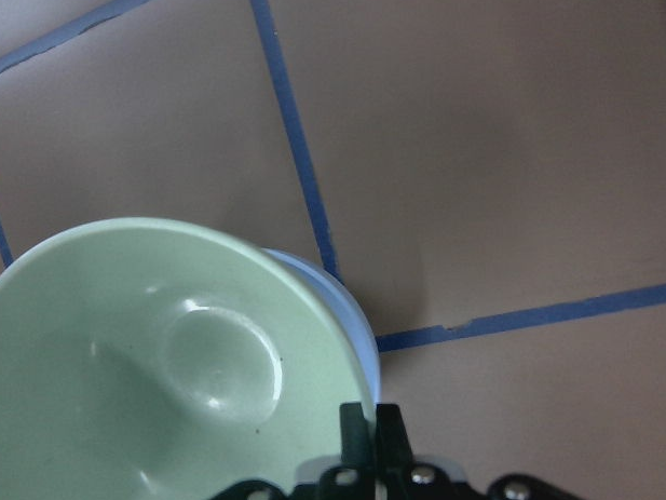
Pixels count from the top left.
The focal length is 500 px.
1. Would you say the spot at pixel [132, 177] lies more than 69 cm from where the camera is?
Nope
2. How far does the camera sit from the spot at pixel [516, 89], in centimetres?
25.3 cm
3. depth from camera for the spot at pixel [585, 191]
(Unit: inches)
9.9 in
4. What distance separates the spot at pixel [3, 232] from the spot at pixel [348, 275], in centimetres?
25.8 cm
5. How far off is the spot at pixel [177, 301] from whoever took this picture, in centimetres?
19.3 cm
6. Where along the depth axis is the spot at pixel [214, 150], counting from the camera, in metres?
0.305 m
